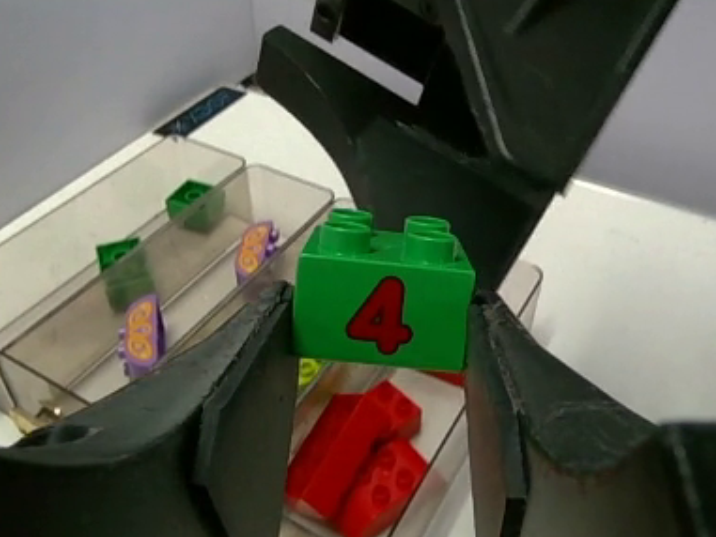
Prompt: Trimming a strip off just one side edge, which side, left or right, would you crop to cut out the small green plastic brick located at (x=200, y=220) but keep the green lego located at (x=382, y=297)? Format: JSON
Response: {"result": "left"}

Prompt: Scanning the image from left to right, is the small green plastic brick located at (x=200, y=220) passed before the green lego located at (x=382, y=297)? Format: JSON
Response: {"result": "yes"}

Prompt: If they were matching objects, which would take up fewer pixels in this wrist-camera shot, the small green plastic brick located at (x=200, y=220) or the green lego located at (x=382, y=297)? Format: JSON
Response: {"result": "the small green plastic brick"}

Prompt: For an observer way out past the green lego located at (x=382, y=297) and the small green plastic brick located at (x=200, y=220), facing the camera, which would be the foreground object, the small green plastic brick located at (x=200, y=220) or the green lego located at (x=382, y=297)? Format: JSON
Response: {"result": "the small green plastic brick"}

